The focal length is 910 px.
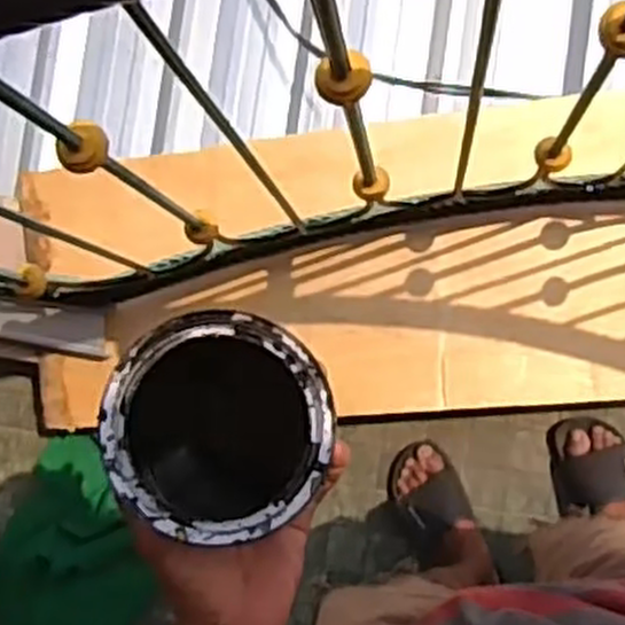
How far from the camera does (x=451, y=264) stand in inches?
50.55

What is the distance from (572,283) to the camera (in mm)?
1277

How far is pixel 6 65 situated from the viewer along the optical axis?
6.043 feet

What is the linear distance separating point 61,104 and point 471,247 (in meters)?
0.937

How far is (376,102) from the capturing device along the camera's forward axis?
1.770 meters

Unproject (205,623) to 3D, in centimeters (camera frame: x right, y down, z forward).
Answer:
(-5.5, 16.4, 46.9)

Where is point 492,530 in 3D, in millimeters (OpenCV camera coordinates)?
(287, 347, 1416)

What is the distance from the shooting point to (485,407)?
4.247ft

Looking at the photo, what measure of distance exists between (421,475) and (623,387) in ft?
1.092

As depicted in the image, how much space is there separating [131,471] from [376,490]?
42.78 inches

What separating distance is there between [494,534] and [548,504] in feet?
0.320

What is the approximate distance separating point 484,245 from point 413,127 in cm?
23.2

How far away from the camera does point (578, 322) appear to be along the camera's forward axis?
1.283 metres

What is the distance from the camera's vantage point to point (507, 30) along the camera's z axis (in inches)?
67.81

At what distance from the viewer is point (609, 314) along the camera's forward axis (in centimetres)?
128.4

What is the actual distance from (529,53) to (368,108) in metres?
0.312

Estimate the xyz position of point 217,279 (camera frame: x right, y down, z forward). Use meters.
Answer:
(-0.139, -0.046, 1.363)

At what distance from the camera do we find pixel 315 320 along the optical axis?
133.0 cm
